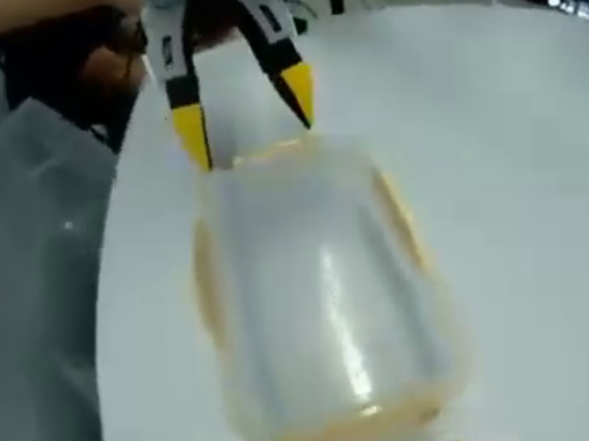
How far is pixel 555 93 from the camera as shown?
35.6 cm

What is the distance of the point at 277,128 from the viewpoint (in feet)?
1.232

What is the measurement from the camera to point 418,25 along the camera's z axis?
1.768ft

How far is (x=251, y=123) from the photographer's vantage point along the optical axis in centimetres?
39.6

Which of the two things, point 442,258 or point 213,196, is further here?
point 213,196

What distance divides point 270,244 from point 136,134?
0.318m

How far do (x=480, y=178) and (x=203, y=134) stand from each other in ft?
0.758

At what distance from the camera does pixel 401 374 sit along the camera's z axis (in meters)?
0.191

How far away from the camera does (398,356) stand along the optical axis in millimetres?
199

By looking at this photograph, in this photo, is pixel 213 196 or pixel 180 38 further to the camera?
pixel 213 196

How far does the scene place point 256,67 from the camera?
50.2 cm

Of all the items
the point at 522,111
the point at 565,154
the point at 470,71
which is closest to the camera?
the point at 565,154

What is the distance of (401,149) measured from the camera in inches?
12.47

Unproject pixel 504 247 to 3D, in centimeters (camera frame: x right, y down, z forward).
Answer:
(15.9, 1.6, 23.0)

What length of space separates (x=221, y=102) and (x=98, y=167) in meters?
0.188

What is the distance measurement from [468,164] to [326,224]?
147 mm

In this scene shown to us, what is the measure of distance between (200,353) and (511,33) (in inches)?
28.21

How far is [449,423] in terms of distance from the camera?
16.5 cm

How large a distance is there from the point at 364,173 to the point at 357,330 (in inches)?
5.77

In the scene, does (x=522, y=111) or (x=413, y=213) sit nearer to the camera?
(x=413, y=213)

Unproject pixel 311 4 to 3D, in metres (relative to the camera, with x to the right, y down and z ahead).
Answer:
(0.021, -0.705, 0.962)

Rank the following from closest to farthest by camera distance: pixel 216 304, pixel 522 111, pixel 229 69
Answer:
1. pixel 216 304
2. pixel 522 111
3. pixel 229 69

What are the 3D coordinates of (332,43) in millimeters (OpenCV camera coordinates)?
(50, -295, 517)
